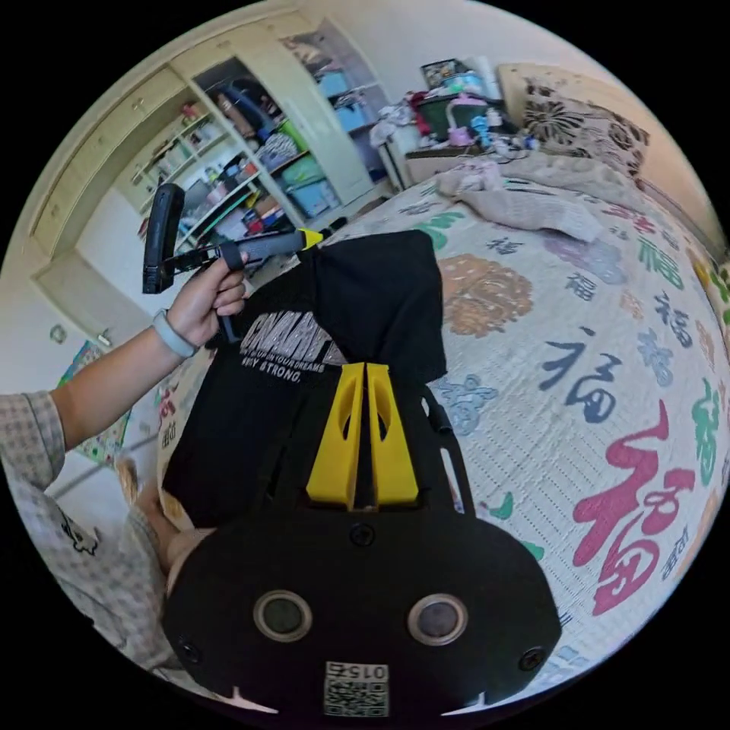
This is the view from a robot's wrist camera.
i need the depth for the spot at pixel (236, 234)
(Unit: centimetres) 182.3
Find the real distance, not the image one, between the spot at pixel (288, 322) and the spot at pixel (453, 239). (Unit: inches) 16.1
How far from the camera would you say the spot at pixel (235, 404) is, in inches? 15.5
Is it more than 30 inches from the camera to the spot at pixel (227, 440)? no
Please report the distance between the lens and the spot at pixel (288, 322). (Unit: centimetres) 45.3
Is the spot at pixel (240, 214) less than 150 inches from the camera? yes
